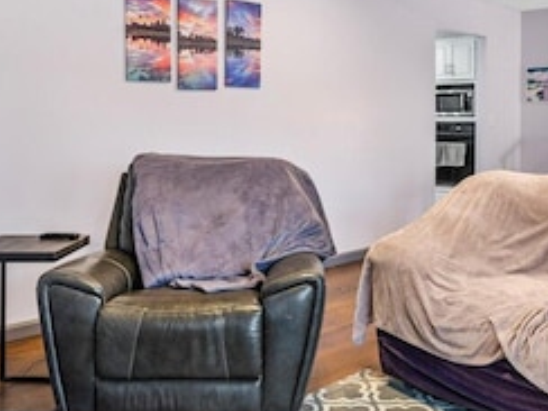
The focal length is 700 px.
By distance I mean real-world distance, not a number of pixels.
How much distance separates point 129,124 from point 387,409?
2.26m

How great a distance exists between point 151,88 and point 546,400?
2829 millimetres

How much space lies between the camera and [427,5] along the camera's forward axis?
19.5 ft

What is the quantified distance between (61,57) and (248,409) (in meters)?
2.19

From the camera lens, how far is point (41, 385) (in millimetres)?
3270

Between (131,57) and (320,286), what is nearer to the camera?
(320,286)

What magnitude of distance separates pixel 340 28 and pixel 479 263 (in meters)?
2.78

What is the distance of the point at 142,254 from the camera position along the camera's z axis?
3144 mm

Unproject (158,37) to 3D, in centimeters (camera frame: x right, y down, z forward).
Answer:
(-68, -102, 421)

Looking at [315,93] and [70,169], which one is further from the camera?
[315,93]

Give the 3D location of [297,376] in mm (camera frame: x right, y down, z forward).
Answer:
(104, 640, 2768)

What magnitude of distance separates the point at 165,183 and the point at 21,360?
44.2 inches

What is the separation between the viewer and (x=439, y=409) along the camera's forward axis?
9.29 ft

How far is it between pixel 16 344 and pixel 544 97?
5547 millimetres

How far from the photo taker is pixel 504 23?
22.5 feet

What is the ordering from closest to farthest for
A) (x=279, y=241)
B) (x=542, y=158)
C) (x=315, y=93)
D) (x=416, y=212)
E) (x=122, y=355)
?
(x=122, y=355)
(x=279, y=241)
(x=315, y=93)
(x=416, y=212)
(x=542, y=158)

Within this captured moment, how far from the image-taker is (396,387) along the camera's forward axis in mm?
3070

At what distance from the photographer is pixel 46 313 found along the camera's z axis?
8.97 feet

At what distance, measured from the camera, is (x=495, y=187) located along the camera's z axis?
3.27m

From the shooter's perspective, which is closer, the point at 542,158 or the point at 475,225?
the point at 475,225

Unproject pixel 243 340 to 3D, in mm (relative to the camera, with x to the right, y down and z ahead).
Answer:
(-99, 488, 2701)

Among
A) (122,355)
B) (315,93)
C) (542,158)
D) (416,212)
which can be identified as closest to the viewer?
(122,355)

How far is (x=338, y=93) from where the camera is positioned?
5275 millimetres
